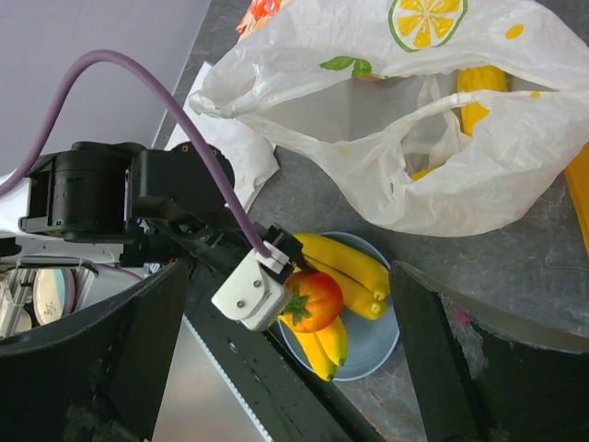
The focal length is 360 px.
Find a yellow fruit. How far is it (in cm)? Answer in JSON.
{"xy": [332, 336], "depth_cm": 43.1}
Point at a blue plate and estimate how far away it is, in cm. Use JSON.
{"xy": [373, 340], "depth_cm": 47.4}
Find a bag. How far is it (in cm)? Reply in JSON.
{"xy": [287, 82], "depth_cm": 30.9}
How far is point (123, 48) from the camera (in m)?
0.80
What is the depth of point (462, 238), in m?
0.42
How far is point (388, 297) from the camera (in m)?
0.44
